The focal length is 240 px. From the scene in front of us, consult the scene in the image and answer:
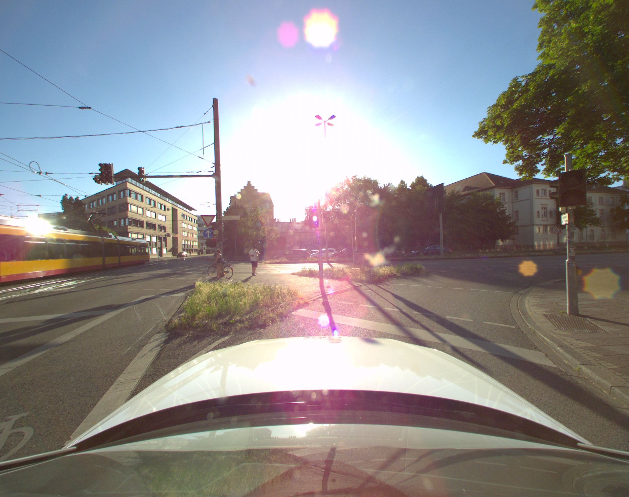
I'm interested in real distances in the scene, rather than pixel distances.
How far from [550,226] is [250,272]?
57082 millimetres

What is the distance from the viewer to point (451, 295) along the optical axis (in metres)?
7.54

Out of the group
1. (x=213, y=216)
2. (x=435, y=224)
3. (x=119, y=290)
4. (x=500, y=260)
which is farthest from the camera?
(x=435, y=224)

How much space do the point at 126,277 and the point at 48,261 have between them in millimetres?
4729

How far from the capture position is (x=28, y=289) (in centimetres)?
1031

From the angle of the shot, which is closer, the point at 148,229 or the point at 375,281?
the point at 375,281

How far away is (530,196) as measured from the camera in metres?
44.8

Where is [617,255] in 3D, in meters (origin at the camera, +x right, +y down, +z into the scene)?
(28.06, 0.79, 22.09)

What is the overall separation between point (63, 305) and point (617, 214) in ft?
285

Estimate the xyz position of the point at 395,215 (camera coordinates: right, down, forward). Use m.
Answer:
(13.56, -5.58, 41.77)

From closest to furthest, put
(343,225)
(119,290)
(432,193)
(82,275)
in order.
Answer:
(119,290) → (82,275) → (432,193) → (343,225)

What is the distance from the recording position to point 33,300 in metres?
7.79

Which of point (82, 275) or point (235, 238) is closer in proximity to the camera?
point (82, 275)

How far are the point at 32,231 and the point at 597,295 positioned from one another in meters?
24.6

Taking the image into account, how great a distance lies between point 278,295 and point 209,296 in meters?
1.85

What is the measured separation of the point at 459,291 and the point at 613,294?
379 centimetres

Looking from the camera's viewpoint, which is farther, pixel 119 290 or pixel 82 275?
pixel 82 275

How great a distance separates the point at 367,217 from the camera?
173 feet

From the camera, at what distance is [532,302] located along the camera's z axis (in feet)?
21.2

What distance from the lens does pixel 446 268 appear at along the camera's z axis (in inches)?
610

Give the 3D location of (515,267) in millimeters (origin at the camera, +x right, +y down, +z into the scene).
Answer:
(12635, 1302, 15128)

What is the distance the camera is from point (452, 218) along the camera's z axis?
3821cm

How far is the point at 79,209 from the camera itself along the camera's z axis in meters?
54.9
